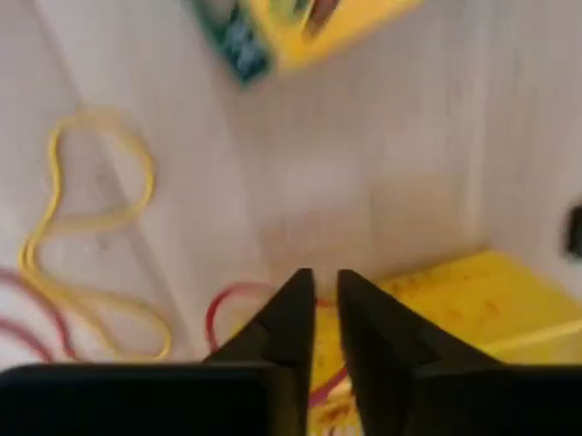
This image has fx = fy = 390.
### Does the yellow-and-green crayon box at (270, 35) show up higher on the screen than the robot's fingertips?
Yes.

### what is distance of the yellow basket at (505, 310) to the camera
5.3 inches.

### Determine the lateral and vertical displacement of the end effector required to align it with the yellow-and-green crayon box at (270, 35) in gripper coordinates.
Left by 0.6 inches / up by 2.6 inches.

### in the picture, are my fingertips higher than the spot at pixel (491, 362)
Yes.

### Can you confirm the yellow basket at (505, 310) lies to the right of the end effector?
Yes.

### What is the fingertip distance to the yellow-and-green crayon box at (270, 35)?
2.7 inches.

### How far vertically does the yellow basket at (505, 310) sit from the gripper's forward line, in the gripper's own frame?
Down by 0.8 inches.

